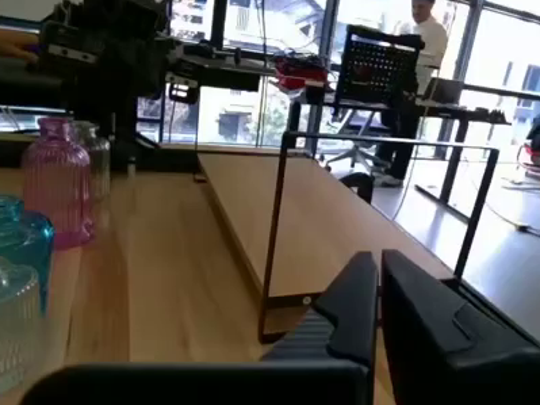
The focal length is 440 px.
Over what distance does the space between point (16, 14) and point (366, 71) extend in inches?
82.50

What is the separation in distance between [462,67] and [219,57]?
3.702 metres

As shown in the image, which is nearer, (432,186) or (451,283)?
(451,283)

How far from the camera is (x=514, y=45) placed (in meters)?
4.164

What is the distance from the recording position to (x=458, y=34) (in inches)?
157.61

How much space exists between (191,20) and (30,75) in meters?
2.343

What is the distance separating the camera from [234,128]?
329.1 centimetres

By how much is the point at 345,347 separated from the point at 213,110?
326.7 cm

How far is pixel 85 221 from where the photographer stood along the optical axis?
0.494 meters

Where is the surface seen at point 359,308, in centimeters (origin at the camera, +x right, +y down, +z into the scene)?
(1.5, 1.8, 7.2)

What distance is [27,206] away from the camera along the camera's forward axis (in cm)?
44.9

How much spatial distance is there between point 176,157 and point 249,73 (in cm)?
46.3

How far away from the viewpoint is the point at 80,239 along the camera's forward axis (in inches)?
19.37

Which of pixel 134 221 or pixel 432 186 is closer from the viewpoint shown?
pixel 134 221

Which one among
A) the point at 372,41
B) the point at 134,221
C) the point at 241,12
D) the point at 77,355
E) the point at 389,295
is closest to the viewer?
the point at 389,295

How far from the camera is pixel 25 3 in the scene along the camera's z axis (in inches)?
109.45

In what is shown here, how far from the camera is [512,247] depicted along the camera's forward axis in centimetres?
280.4

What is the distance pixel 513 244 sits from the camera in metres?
2.832

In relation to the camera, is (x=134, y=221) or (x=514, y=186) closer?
(x=134, y=221)

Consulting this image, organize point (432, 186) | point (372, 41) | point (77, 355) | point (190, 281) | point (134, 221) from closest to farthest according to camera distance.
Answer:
point (77, 355)
point (190, 281)
point (134, 221)
point (372, 41)
point (432, 186)

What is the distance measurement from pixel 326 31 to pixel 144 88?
339.8cm

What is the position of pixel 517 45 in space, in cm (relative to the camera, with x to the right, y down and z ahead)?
(255.2, -162.7, 417.1)

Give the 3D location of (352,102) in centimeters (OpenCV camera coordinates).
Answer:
(48.6, -58.6, 251.8)
